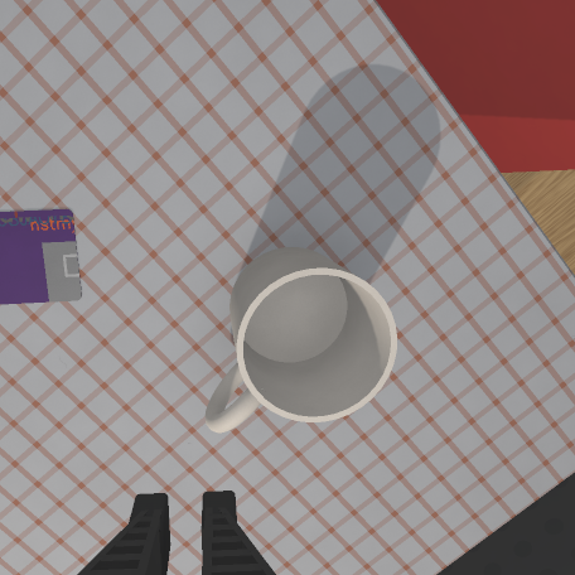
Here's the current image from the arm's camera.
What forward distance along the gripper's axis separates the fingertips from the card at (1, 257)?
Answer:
The card at (1, 257): 17.0 cm.
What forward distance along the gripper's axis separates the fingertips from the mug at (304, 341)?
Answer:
The mug at (304, 341): 16.9 cm.
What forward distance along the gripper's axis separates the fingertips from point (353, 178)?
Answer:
Point (353, 178): 17.2 cm.
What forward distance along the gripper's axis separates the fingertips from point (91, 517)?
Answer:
Point (91, 517): 17.3 cm.
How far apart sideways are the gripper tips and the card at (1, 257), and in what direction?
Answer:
Best guess: 11.6 cm to the left.
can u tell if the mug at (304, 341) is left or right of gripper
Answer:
I'd say right.
